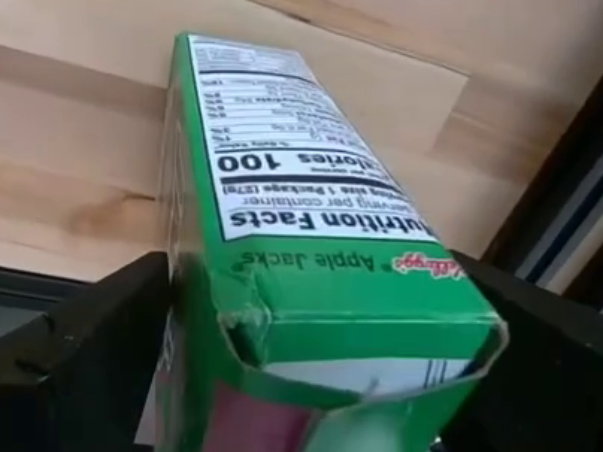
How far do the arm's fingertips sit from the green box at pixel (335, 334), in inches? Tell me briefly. Measured from the fingertips, the green box at pixel (335, 334) is 1.9 in away.
